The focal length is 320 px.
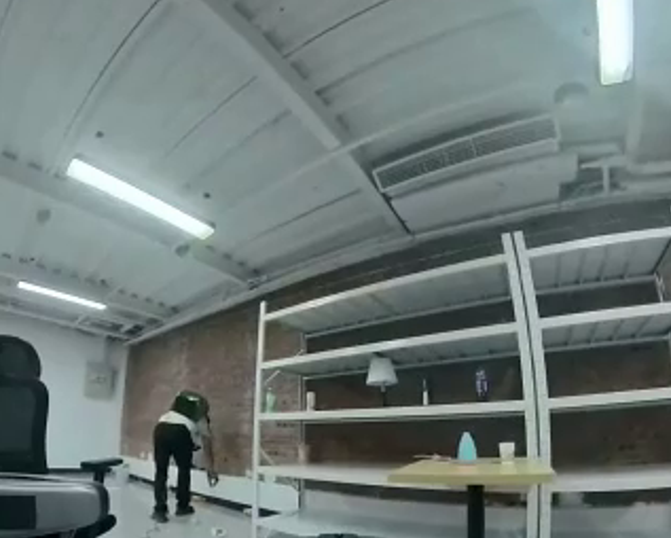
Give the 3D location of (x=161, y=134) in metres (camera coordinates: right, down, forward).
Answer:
(-1.205, -1.016, 2.205)

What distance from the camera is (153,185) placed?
2.622 meters

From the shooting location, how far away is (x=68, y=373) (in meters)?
4.397

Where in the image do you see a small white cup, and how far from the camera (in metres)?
(506, 454), 1.085 metres

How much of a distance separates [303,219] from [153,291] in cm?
267.2

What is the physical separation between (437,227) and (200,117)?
1954 mm

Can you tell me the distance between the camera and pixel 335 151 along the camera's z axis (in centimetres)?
219.7

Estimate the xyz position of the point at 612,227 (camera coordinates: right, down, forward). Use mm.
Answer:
(2062, -459, 2063)

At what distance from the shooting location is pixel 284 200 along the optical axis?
295.0cm

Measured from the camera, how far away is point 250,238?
343.6cm

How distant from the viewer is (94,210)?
8.461ft

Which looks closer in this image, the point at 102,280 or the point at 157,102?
the point at 157,102

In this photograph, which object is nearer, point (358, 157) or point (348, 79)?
point (348, 79)

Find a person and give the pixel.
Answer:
[174, 454]

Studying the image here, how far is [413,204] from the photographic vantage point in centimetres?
249.5

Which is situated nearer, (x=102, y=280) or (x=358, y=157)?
(x=358, y=157)

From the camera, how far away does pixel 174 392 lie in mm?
4037

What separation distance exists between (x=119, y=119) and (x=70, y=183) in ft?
3.008

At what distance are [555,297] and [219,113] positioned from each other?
2623mm
